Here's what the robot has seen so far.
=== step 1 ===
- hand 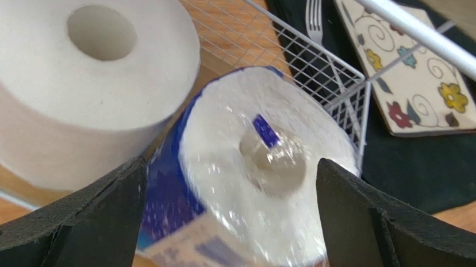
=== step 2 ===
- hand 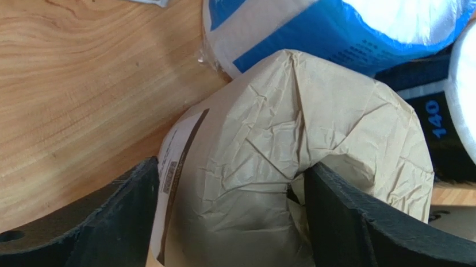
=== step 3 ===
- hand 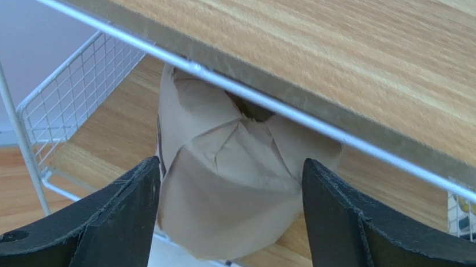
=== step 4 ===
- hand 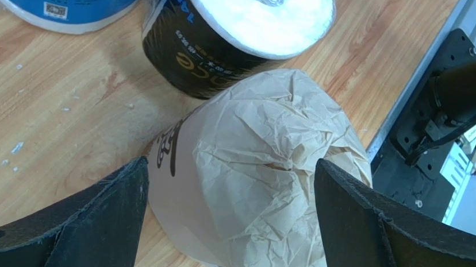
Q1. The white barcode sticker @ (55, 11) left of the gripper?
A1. Yes

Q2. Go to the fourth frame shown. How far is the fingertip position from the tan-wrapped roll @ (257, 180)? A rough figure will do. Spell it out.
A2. Two centimetres

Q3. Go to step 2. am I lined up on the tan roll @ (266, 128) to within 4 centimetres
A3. Yes

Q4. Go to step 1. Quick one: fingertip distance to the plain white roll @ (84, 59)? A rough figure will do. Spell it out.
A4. Nine centimetres

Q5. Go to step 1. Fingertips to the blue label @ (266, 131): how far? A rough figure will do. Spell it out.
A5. Five centimetres

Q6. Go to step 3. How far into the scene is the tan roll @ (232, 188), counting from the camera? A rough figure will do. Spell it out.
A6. Sixteen centimetres

